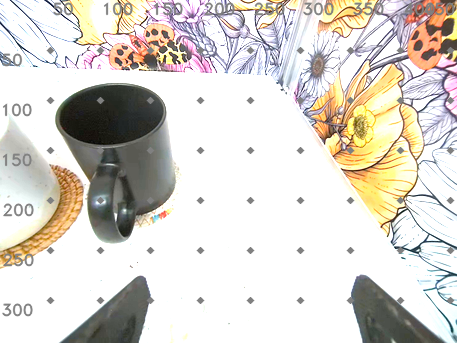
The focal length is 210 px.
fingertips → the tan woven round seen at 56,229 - 0.21 m
